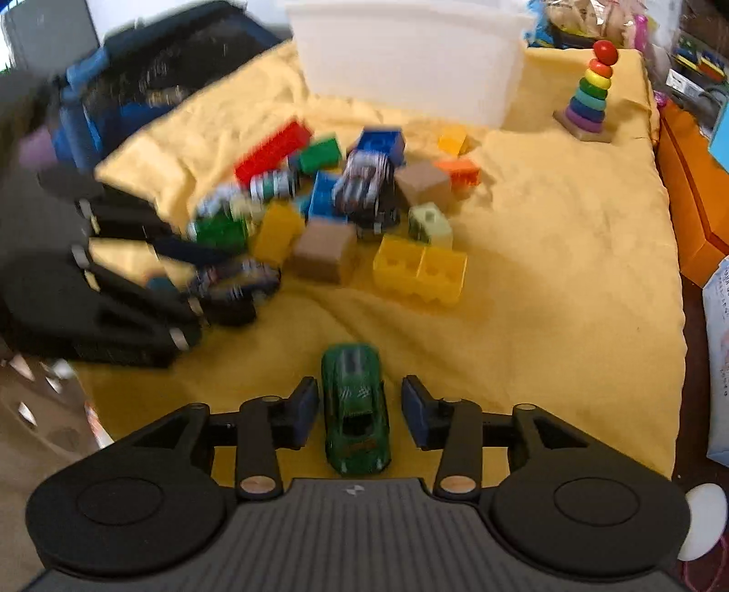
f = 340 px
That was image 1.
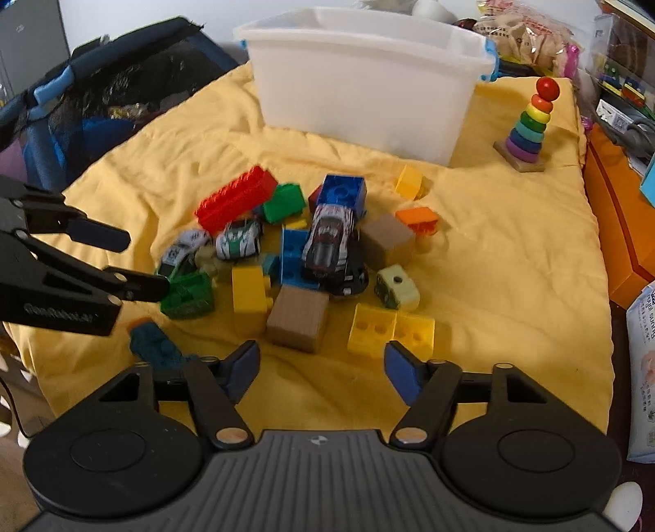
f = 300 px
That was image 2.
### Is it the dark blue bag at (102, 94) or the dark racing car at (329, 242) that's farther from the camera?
The dark blue bag

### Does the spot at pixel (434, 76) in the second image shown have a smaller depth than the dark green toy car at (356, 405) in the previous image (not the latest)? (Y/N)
N

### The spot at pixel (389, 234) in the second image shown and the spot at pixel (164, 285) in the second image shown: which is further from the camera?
The spot at pixel (389, 234) in the second image shown

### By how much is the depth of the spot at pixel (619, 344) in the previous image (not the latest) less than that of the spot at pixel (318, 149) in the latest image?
143 mm

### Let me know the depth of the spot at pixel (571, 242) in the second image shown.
229 mm

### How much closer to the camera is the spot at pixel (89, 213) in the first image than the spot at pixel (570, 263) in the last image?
85 mm

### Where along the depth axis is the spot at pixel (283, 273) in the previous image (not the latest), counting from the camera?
196 mm

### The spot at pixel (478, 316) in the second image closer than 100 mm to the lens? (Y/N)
N

